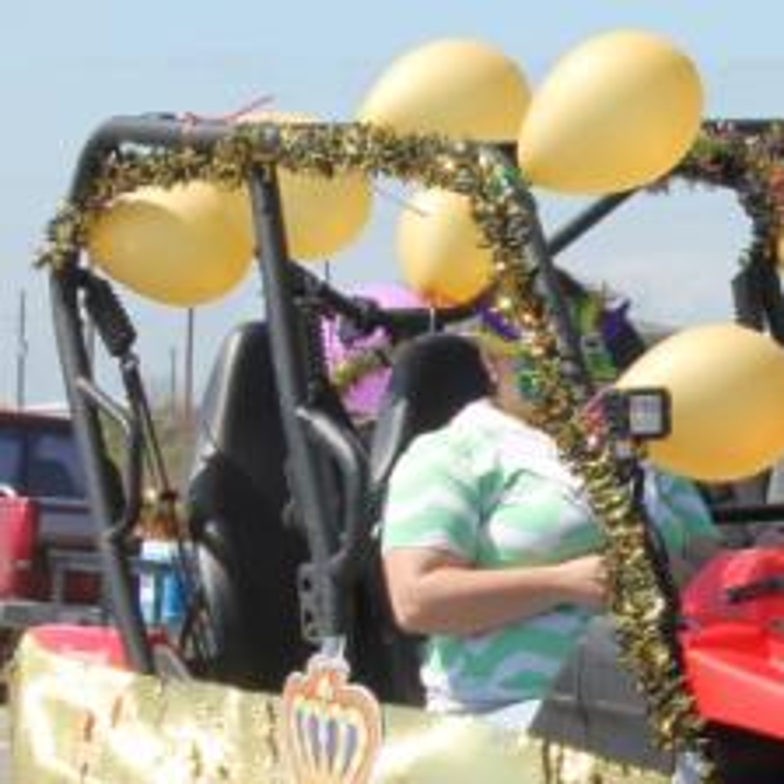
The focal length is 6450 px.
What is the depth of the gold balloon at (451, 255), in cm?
1198.4
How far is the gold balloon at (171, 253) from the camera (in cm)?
1135.2
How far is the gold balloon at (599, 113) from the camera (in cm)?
924.3
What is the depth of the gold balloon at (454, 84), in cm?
1078.0
